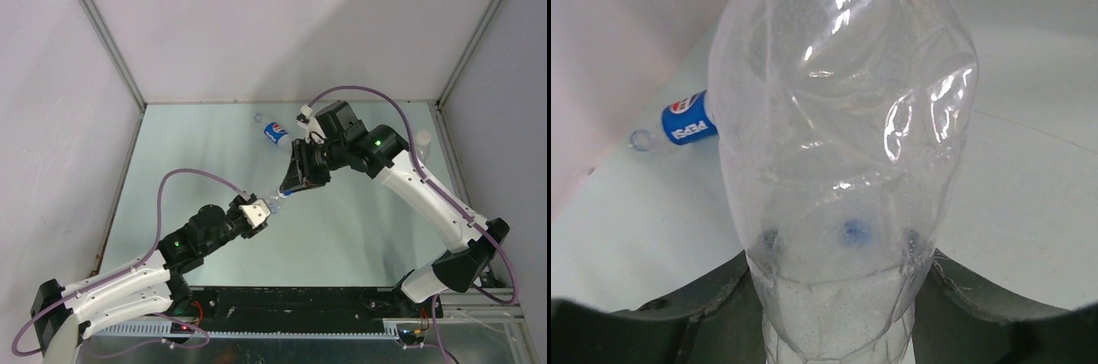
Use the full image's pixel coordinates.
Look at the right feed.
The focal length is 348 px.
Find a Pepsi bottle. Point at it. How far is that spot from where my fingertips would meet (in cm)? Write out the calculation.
Where the fingertips would meet: at (844, 235), depth ≈ 14.9 cm
Pepsi bottle: at (689, 120), depth ≈ 43.5 cm
Ahead = object depth − fingertip depth = 43.5 − 14.9 = 28.6 cm
Right of the fingertips ≈ -19.9 cm
Down from the fingertips ≈ -11.1 cm
Distance = √(ahead² + right² + down²) = √(28.6² + (-19.9)² + (-11.1)²) = 36.6 cm
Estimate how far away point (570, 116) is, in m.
0.524
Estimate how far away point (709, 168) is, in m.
0.458
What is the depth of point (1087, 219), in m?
0.274
